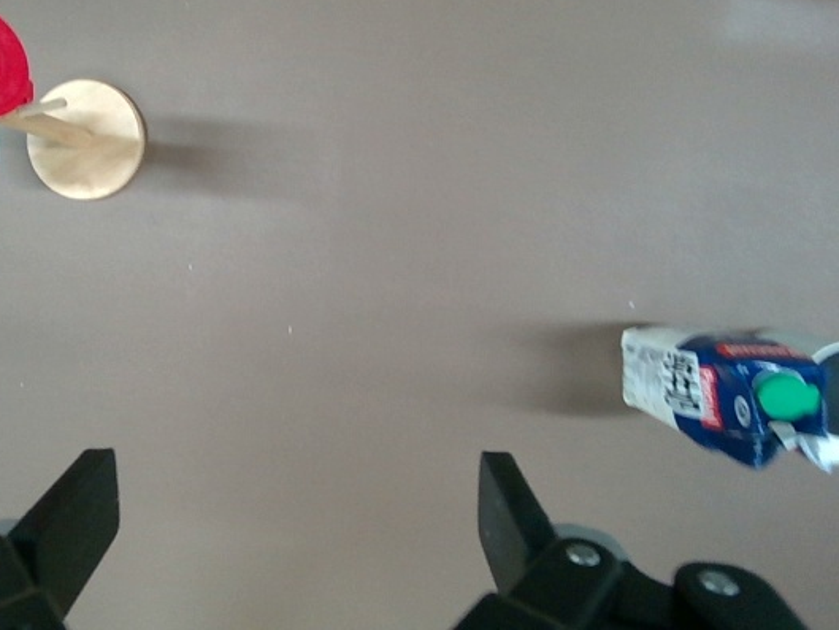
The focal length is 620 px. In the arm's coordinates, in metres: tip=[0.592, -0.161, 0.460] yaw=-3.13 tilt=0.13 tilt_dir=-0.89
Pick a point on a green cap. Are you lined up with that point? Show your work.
Green cap: pixel (787, 399)
Where the gripper would land: (366, 324)
Offset right in the picture: about 0.287 m
Offset up in the picture: about -0.034 m
Picture right, in the arm's axes = (cos(yaw), sin(yaw)) = (cos(-3.13), sin(-3.13)) = (-1.000, -0.012)
Picture up, in the arm's axes = (-sin(yaw), cos(yaw)) = (0.012, -1.000)
Move = offset right * picture right + offset up * picture up = 0.287 * (-1.000, -0.012) + (-0.034) * (0.012, -1.000) = (-0.287, 0.031) m
Target = tip + move = (0.592, -0.161) + (-0.287, 0.031) = (0.305, -0.130) m
Distance to move = sqrt((-0.287)^2 + 0.031^2) = 0.289 m
Lined up (within 0.02 m)? 0.289 >= 0.02, so no
